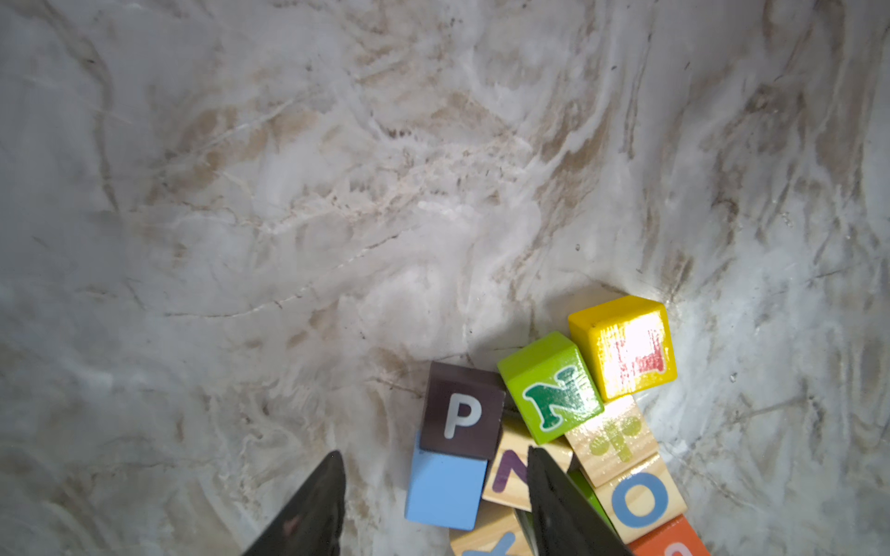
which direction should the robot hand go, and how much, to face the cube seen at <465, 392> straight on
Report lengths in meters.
Right by 0.01 metres and up by 0.00 metres.

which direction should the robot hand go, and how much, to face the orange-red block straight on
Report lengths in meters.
Right by 0.10 metres and down by 0.06 metres.

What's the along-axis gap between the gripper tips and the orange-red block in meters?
Approximately 0.01 metres.

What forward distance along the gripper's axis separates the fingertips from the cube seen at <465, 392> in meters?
Approximately 0.03 metres.

